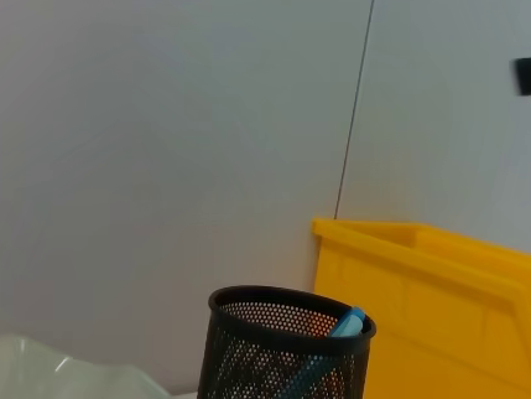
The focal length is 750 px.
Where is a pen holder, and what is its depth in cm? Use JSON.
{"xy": [270, 350], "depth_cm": 33.1}
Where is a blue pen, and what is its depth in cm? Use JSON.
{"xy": [317, 368], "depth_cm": 33.1}
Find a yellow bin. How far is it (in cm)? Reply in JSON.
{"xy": [482, 321], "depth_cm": 47.4}
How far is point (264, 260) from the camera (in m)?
0.555
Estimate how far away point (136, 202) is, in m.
0.474
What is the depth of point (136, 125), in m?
0.468
